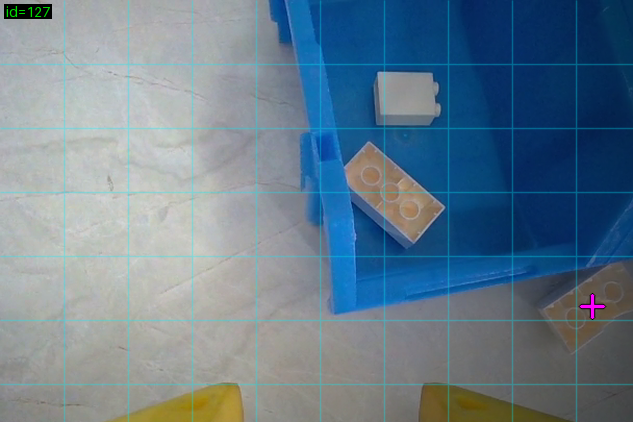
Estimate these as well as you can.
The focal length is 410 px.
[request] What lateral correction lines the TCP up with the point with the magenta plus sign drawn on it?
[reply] right: 16.6 cm
